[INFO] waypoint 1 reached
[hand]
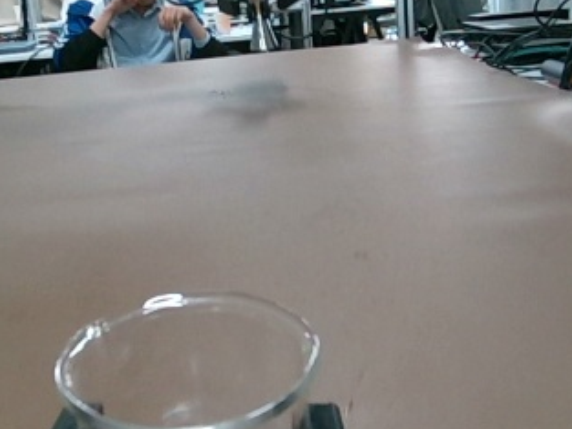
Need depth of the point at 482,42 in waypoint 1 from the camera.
roughly 1.474 m
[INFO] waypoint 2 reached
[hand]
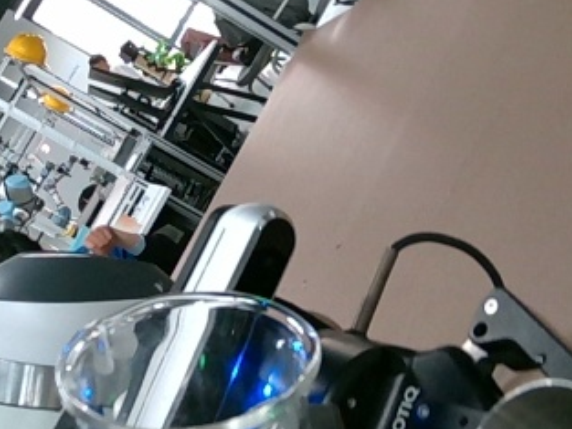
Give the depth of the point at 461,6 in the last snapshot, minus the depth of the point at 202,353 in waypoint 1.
0.562 m
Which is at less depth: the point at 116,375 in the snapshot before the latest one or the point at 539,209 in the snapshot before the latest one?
the point at 116,375 in the snapshot before the latest one
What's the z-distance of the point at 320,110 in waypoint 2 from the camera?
roughly 1.012 m
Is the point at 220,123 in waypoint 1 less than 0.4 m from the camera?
no
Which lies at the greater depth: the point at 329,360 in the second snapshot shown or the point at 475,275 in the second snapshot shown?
the point at 475,275 in the second snapshot shown
